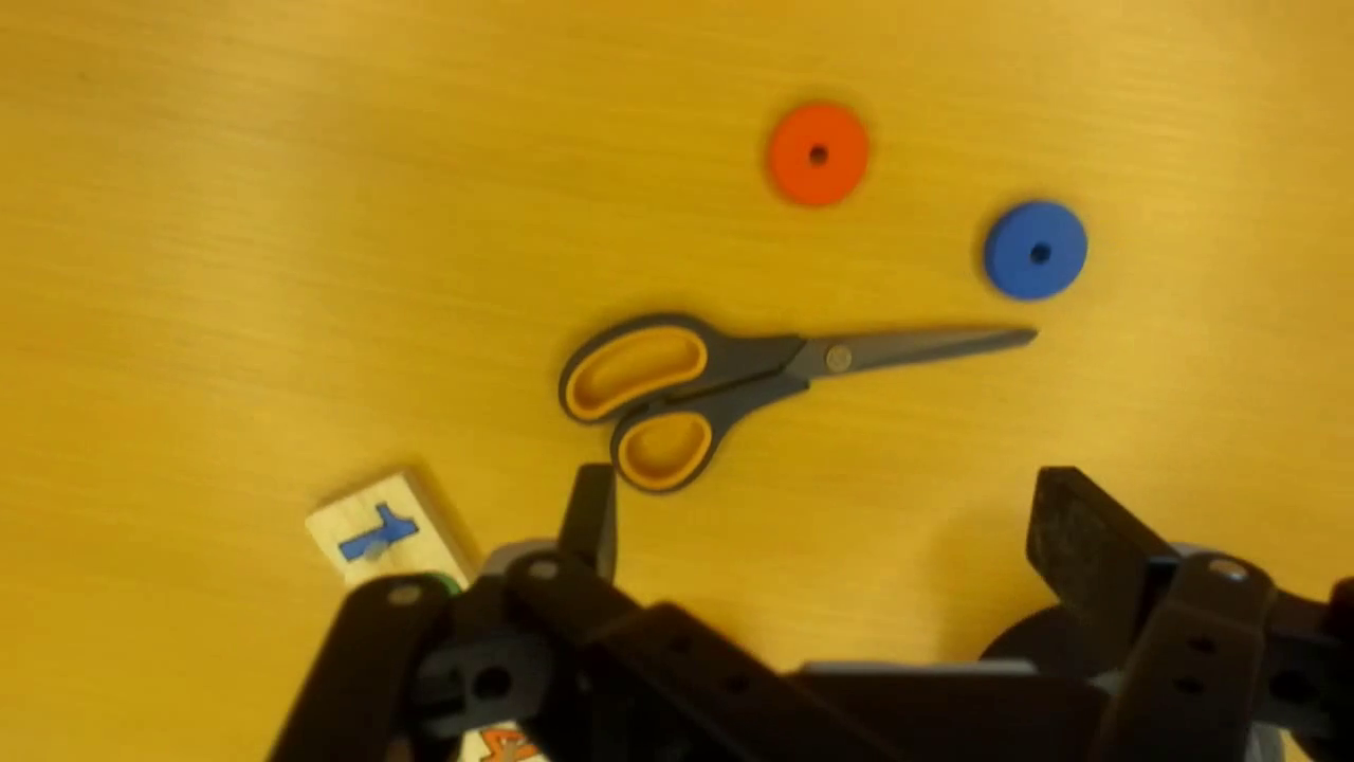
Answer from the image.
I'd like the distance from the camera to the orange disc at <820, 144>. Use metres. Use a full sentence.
In camera coordinates, the orange disc at <820, 144> has a depth of 0.292 m.

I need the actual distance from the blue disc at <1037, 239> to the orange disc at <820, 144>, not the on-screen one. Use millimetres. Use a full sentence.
The orange disc at <820, 144> lies at a distance from the blue disc at <1037, 239> of about 92 mm.

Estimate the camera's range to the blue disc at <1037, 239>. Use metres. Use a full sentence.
In camera coordinates, the blue disc at <1037, 239> has a depth of 0.299 m.

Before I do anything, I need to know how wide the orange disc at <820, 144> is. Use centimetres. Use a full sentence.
The estimated width of the orange disc at <820, 144> is 3.6 cm.

